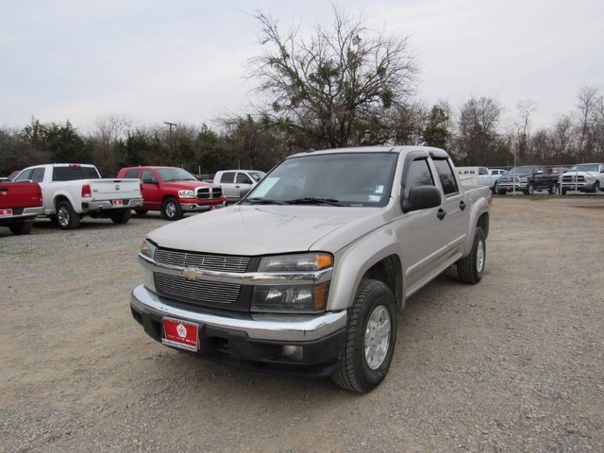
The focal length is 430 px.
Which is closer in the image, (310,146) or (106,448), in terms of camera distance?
(106,448)

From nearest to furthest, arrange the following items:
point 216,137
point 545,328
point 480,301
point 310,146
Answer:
point 545,328 < point 480,301 < point 310,146 < point 216,137

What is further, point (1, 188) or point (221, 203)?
point (221, 203)

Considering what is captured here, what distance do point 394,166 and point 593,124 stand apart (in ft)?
184

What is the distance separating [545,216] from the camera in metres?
13.4

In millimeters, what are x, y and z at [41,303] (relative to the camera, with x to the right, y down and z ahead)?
(-3133, 927, 5199)

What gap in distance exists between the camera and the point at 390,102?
20.7 metres

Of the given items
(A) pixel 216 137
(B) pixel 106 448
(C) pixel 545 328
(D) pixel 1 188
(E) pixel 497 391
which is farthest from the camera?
(A) pixel 216 137

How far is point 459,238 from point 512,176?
75.2 ft

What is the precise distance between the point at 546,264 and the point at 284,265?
18.5 ft

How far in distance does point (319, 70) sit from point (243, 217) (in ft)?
63.6

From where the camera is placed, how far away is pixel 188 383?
3189 mm

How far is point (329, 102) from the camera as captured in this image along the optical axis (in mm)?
21094

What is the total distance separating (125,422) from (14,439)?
0.62 meters

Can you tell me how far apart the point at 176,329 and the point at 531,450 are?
2.18 meters

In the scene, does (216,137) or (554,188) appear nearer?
(554,188)

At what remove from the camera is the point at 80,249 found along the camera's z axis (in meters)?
8.86

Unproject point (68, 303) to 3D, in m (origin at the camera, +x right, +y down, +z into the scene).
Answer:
(-2.80, 0.92, 5.17)

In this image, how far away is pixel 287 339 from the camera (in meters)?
2.46

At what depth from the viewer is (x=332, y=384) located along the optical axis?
122 inches

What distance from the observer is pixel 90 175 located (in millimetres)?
13234

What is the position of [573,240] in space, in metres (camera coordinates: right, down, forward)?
(5.54, 0.28, 8.80)

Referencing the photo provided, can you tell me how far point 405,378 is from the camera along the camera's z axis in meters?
3.17
